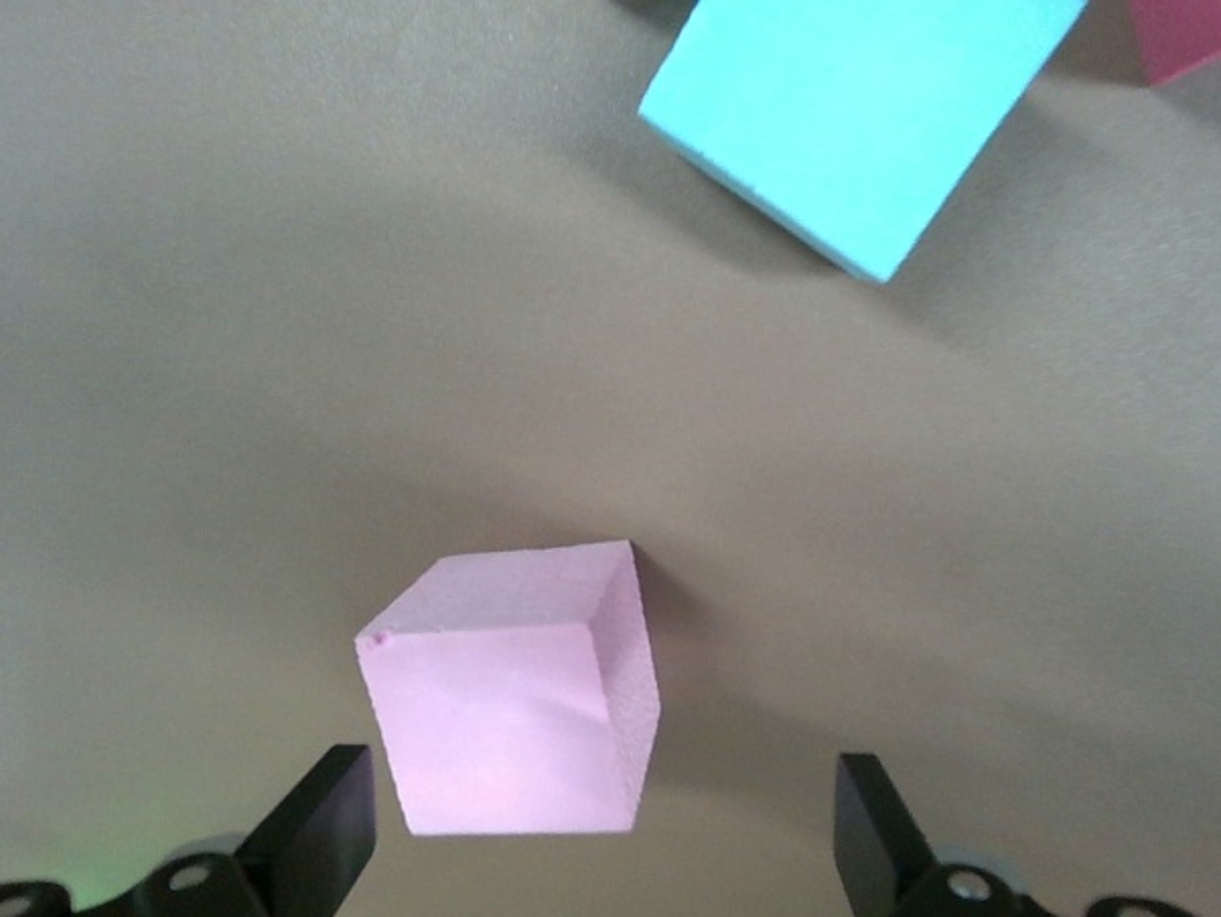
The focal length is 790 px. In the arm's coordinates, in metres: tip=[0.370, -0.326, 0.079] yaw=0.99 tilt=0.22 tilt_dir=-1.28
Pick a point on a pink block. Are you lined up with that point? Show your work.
Pink block: pixel (520, 690)
Spot straight below the gripper: (661, 622)
Gap right in the picture: about -0.029 m
Gap up in the picture: about 0.005 m (measured in the arm's xy plane; from this camera angle, the point appears below the landing spot)
Picture right, in the arm's axes = (cos(yaw), sin(yaw)) = (cos(0.99), sin(0.99)) = (0.549, 0.836)
Picture up, in the arm's axes = (-sin(yaw), cos(yaw)) = (-0.836, 0.549)
Move = gap right * picture right + gap up * picture up = -0.029 * (0.549, 0.836) + 0.005 * (-0.836, 0.549) = (-0.020, -0.021) m
New position = tip + move = (0.370, -0.326) + (-0.020, -0.021) = (0.350, -0.347) m
Length of the move = sqrt((-0.020)^2 + (-0.021)^2) = 0.029 m
Lined up (within 0.02 m)? 0.029 >= 0.02, so no
